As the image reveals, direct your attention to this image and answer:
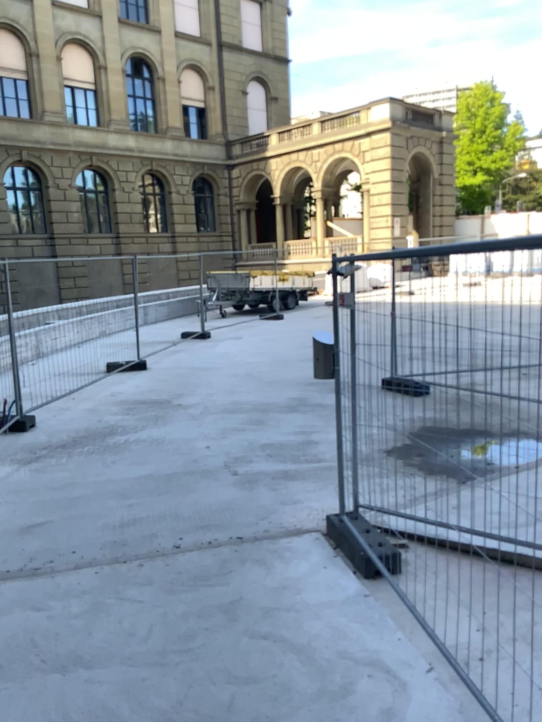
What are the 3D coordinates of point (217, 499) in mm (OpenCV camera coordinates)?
(-441, 1230, 4996)

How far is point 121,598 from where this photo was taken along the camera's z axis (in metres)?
3.35

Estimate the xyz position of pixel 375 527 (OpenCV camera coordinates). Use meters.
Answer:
(0.76, 1.26, 4.28)

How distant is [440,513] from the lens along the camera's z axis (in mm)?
4387

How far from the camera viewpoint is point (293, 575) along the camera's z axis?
11.6ft

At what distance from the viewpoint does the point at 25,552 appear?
13.3ft

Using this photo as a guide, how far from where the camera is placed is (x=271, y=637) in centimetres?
285

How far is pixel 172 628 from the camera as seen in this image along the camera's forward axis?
299 cm

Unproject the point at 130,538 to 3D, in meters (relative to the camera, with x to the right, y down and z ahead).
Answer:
(-1.00, 1.33, 4.24)

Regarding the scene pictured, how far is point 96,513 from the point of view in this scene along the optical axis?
4770 millimetres

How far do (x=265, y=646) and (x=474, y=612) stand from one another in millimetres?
1227

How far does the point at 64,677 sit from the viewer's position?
2.63 meters

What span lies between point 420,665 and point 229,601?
1.12 meters

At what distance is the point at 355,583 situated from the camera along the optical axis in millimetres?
3410
